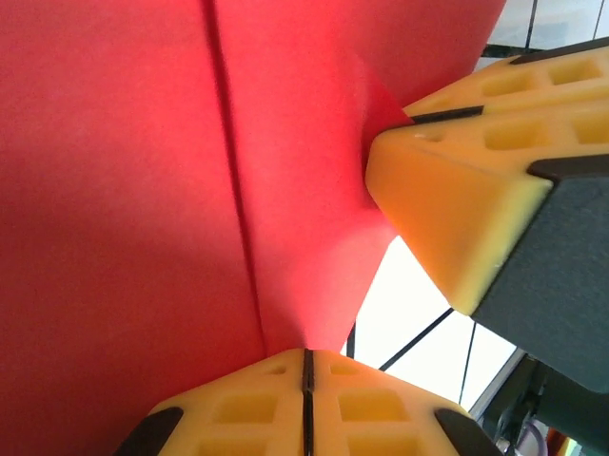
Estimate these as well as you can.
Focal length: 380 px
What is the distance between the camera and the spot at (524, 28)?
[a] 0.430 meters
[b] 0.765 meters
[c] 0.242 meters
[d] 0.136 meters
[d]
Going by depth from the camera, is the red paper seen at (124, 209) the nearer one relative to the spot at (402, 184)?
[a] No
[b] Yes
[b]
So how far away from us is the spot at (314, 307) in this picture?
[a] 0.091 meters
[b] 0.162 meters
[a]
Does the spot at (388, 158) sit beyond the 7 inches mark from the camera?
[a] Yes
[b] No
[b]
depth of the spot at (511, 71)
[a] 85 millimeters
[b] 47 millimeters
[a]
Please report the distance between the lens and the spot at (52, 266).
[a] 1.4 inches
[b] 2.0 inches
[b]
